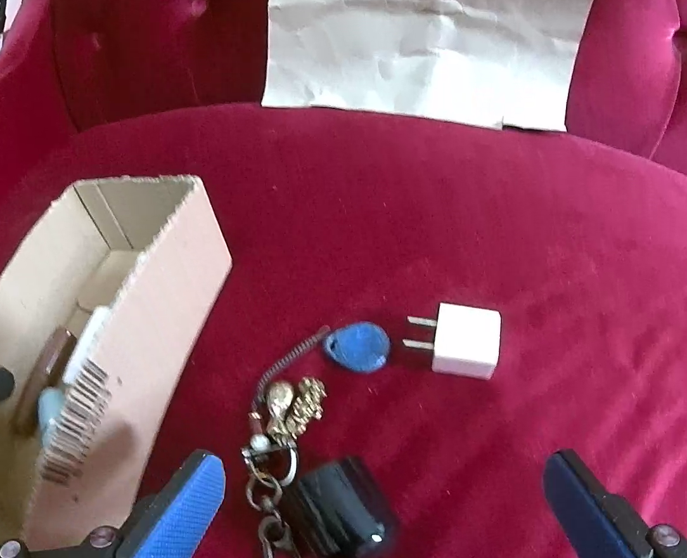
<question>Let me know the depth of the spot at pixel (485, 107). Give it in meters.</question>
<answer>~0.33 meters.</answer>
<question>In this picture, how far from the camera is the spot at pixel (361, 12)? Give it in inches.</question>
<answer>~13 inches.</answer>
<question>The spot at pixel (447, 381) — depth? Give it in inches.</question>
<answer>~7 inches.</answer>
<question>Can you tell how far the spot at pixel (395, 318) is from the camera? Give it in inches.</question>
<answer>~8 inches.</answer>
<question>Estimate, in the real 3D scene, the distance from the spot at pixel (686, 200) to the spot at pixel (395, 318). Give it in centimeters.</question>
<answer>~31 centimeters.</answer>
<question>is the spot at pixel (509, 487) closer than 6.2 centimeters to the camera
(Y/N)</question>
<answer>N.</answer>
